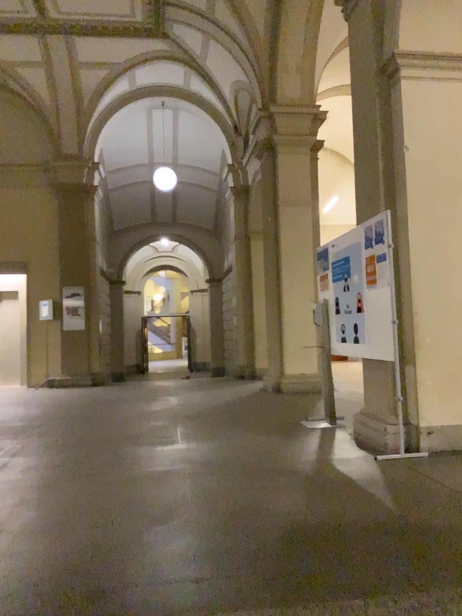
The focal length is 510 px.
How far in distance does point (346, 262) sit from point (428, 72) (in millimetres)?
1726

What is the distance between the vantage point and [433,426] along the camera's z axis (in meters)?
4.01

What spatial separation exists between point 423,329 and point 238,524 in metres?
2.28

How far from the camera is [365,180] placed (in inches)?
179

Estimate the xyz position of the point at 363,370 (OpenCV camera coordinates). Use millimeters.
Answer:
(1148, 597, 4426)

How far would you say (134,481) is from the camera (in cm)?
344

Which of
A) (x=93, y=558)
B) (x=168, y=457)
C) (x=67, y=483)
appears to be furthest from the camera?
(x=168, y=457)

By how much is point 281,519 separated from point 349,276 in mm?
2661

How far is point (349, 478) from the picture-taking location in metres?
3.36

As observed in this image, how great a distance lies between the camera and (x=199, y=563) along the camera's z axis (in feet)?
7.23

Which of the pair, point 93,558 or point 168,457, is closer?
point 93,558

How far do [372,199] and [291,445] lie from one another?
2.20 meters

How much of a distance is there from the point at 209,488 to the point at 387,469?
1.26 m

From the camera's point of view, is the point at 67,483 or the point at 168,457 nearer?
the point at 67,483

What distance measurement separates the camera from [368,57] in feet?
14.9

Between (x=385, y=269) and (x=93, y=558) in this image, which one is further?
(x=385, y=269)

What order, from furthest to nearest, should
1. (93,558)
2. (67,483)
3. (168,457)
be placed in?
(168,457)
(67,483)
(93,558)

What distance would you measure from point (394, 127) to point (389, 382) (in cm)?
211

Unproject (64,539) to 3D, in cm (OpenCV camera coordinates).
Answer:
(-81, 117, 254)

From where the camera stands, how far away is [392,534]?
2.45 meters

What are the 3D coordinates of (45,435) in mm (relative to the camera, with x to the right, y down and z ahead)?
(-1774, 1293, 4949)

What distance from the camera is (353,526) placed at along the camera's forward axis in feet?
8.38

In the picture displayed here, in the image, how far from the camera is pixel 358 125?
4699mm
